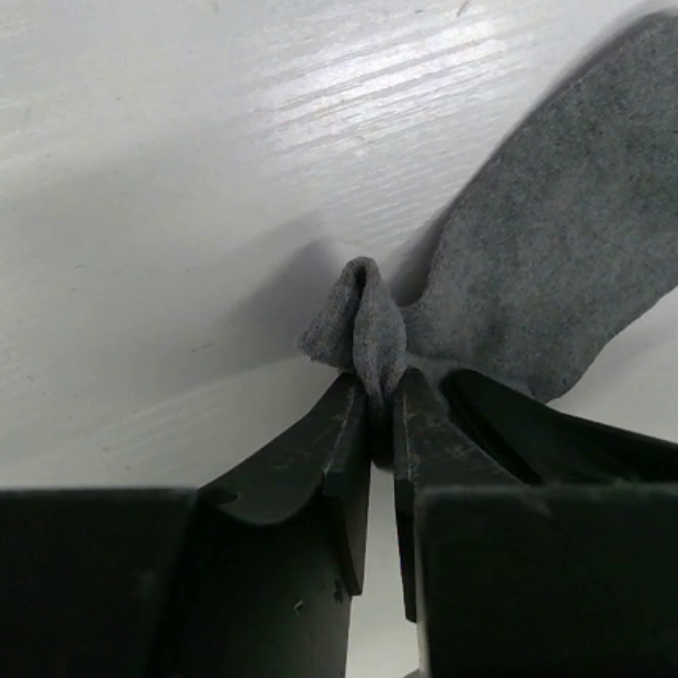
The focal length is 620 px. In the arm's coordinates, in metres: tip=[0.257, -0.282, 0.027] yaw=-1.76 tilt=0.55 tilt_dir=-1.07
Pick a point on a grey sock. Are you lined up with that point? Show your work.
Grey sock: pixel (633, 172)
Where the gripper would land: (383, 375)
Offset right in the picture ≈ 0.075 m
Offset up in the picture ≈ 0.037 m
Picture right, in the arm's axes = (cos(yaw), sin(yaw)) = (cos(-1.76), sin(-1.76)) = (-0.188, -0.982)
Picture up, in the arm's axes = (-sin(yaw), cos(yaw)) = (0.982, -0.188)
Move = offset right * picture right + offset up * picture up = 0.075 * (-0.188, -0.982) + 0.037 * (0.982, -0.188) = (0.022, -0.081) m
New position = tip + move = (0.257, -0.282) + (0.022, -0.081) = (0.279, -0.363) m
Length of the move = sqrt(0.022^2 + (-0.081)^2) = 0.084 m
Lined up (within 0.02 m)? 0.084 >= 0.02, so no
